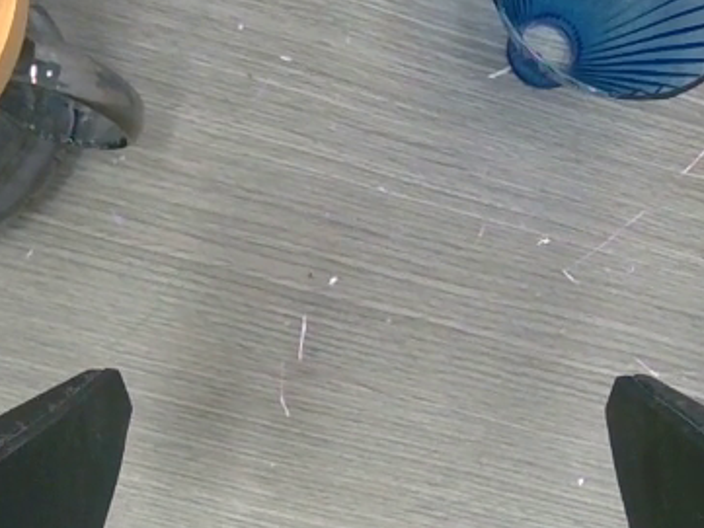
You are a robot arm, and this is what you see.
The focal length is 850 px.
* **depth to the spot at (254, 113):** 33 centimetres
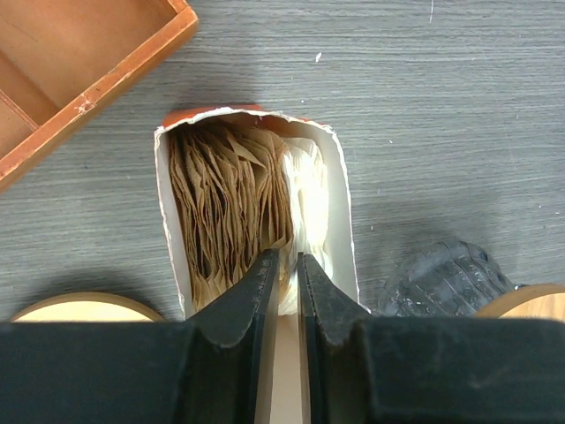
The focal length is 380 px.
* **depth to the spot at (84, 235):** 24 centimetres
